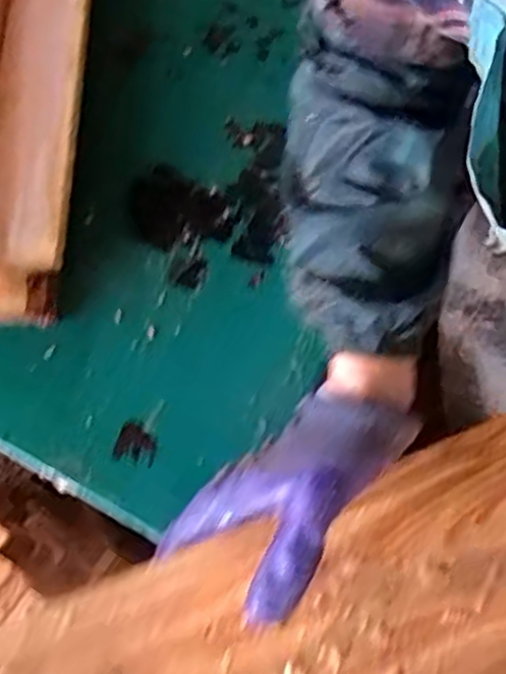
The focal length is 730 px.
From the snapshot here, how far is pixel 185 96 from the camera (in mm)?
679

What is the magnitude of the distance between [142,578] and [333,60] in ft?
1.02

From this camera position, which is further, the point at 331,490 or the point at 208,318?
the point at 208,318

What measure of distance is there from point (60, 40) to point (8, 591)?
1.619 ft

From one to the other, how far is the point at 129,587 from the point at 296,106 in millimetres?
299

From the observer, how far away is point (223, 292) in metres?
0.59

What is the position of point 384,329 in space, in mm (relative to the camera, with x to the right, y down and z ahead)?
(72, -4, 400)

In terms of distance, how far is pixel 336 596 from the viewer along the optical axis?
40.7cm

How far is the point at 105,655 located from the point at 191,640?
4.7 cm

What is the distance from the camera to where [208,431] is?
21.52 inches

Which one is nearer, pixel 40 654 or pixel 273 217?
pixel 40 654

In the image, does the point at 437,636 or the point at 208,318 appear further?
the point at 208,318

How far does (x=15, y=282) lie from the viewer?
0.58 meters

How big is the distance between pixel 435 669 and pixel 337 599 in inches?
2.43

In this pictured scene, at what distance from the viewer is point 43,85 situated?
65.3 cm

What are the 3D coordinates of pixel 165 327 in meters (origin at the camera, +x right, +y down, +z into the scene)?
(-0.070, -0.008, 0.586)

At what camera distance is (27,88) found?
2.141 feet

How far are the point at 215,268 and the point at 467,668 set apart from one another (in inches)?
13.71

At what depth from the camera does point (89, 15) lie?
27.33 inches

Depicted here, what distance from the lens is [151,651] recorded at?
15.70 inches

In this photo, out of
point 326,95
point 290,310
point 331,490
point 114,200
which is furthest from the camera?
point 114,200

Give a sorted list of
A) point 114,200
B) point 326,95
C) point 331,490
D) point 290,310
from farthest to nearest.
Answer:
point 114,200, point 290,310, point 326,95, point 331,490

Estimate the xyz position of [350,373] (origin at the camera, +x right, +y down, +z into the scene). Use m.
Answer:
(0.055, 0.020, 0.411)
